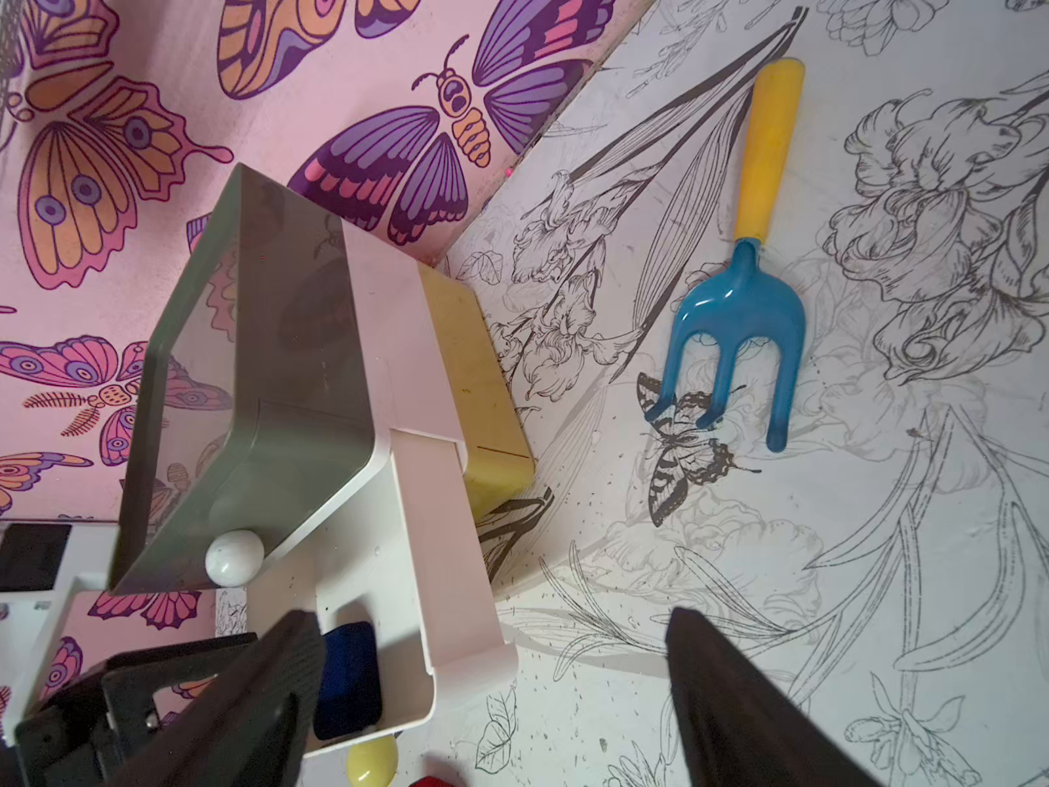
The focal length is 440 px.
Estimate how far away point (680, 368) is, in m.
0.283
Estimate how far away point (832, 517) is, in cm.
21.7
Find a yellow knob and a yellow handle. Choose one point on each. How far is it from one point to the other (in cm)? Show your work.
Yellow knob: at (373, 758), depth ≈ 24.3 cm
Yellow handle: at (779, 80), depth ≈ 25.7 cm
Difference across the image ≈ 42.6 cm
Depth difference = 25.7 - 24.3 = 1.4 cm
Total distance = √(difference across the image² + depth difference²) = √(42.6² + 1.4²) = 42.6 cm
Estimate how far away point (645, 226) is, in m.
0.322
